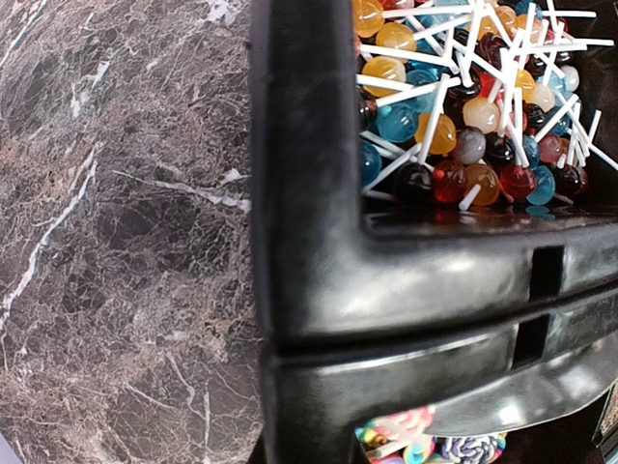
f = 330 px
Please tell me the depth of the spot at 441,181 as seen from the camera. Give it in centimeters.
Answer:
11 centimeters
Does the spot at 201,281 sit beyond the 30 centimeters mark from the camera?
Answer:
no
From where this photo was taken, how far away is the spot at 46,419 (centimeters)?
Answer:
19 centimeters
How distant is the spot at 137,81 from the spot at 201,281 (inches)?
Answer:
5 inches
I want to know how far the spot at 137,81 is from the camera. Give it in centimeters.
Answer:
18 centimeters
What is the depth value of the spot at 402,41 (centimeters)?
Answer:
11 centimeters
